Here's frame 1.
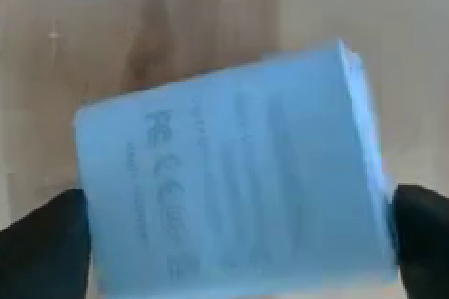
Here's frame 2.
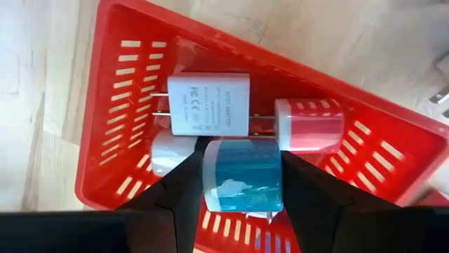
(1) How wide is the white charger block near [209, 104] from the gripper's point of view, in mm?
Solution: Approx. 48mm.
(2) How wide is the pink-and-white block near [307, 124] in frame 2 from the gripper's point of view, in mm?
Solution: Approx. 36mm.
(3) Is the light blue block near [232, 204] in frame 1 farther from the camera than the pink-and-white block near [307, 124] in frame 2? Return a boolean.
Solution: False
